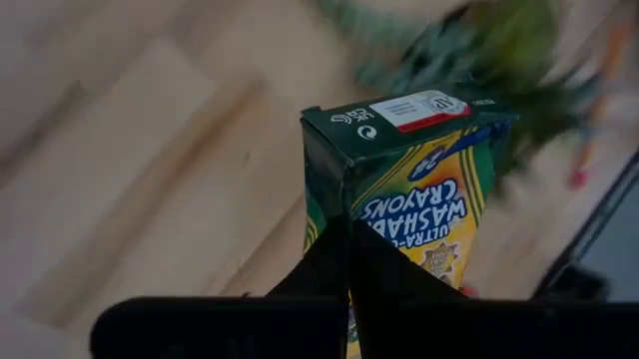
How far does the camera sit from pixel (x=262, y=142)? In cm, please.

22.3

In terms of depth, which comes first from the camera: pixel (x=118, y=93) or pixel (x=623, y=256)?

pixel (x=118, y=93)

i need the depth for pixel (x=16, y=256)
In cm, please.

18.0

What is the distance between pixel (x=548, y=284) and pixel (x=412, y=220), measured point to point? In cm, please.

39.4

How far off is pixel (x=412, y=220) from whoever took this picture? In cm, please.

11.4

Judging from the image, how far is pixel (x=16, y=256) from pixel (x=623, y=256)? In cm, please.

65.7

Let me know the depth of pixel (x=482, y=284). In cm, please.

35.8

